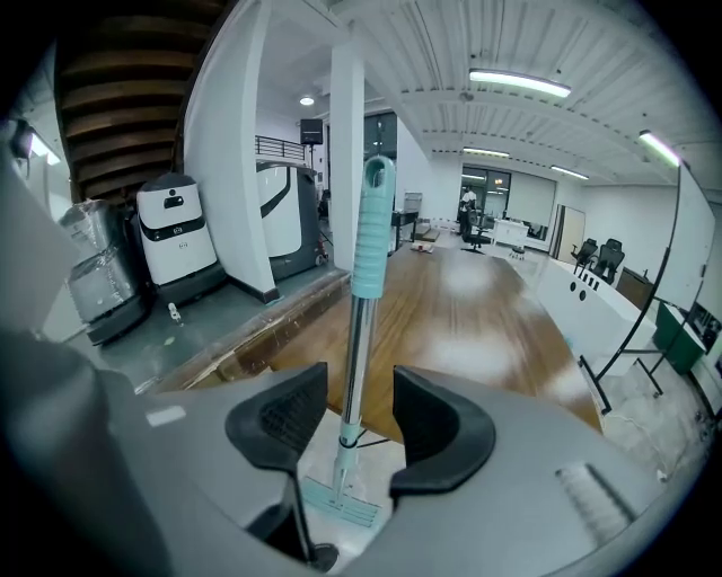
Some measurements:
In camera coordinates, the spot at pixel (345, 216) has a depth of five feet.
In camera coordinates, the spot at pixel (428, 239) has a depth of fourteen feet.
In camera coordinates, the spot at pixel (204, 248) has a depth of four feet.
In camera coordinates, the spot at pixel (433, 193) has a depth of eighteen feet.
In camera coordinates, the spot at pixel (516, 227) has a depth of thirteen feet.
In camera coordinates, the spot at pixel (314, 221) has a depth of five feet.
